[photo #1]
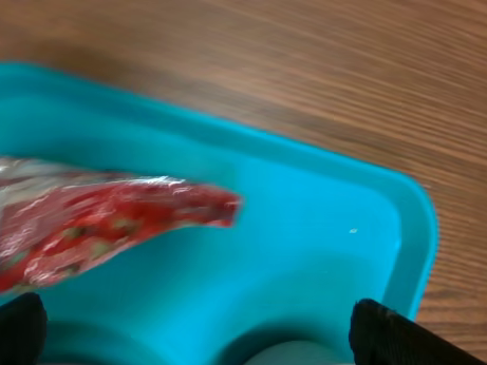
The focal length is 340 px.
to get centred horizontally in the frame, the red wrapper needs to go right.
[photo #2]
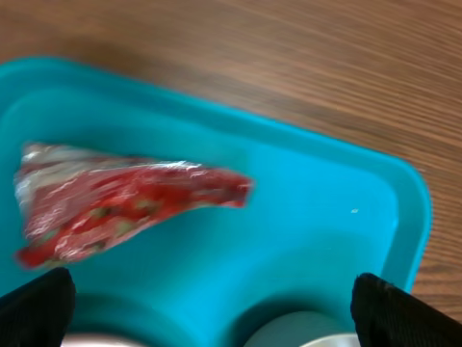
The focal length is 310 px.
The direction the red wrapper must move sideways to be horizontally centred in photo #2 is right.
